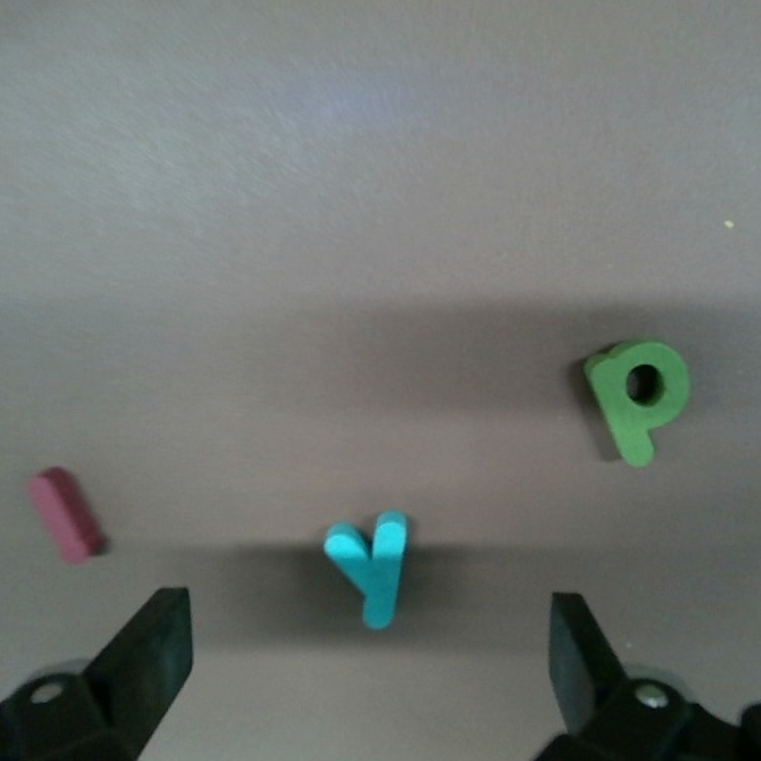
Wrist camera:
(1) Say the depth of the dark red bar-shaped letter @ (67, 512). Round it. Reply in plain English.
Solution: The dark red bar-shaped letter @ (67, 512) lies at roughly 18 centimeters from the camera.
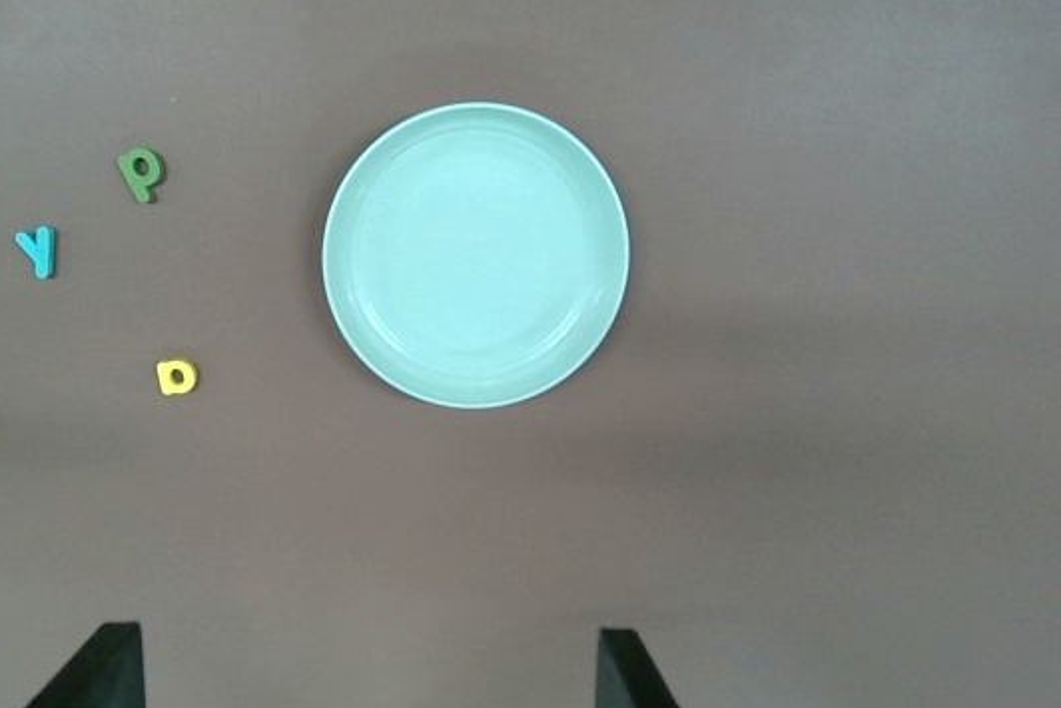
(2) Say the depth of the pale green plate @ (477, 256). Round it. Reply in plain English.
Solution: The pale green plate @ (477, 256) lies at roughly 52 centimeters from the camera.
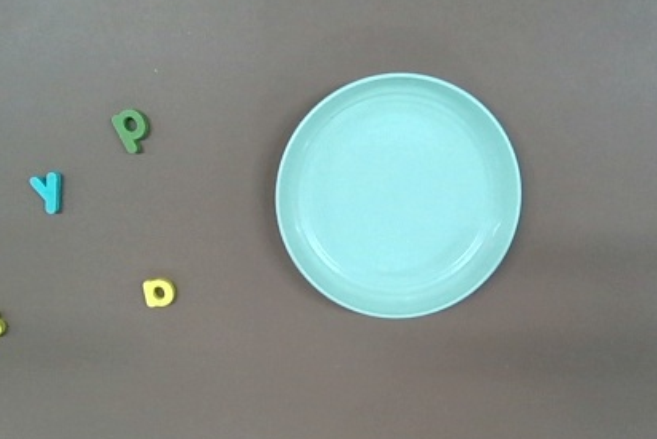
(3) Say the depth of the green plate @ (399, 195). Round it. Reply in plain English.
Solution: The green plate @ (399, 195) lies at roughly 52 centimeters from the camera.
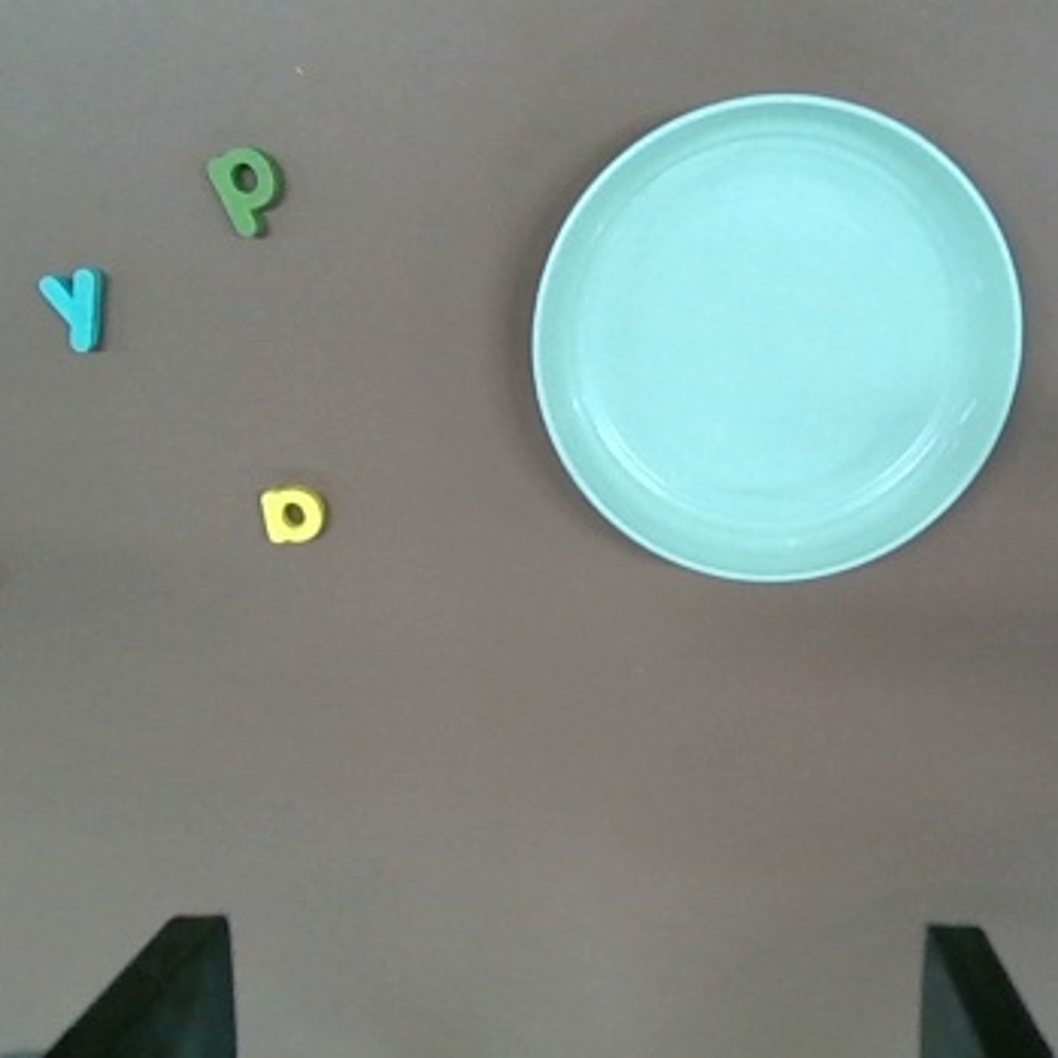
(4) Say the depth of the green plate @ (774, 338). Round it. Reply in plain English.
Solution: The green plate @ (774, 338) lies at roughly 49 centimeters from the camera.
